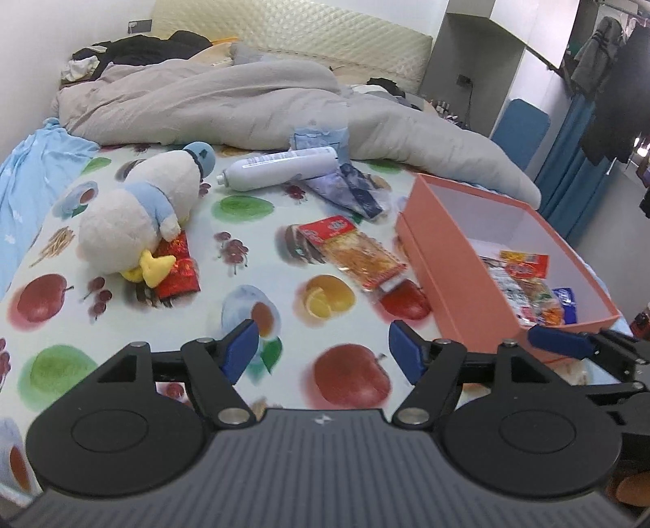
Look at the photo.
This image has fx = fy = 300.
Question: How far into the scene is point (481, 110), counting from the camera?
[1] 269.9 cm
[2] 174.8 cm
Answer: 2

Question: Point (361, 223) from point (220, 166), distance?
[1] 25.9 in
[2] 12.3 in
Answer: 2

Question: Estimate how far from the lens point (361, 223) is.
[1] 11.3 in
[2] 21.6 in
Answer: 2

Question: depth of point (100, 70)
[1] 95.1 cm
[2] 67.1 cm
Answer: 1

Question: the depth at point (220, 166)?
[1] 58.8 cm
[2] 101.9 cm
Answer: 1

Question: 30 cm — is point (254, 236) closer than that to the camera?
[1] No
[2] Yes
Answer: 1

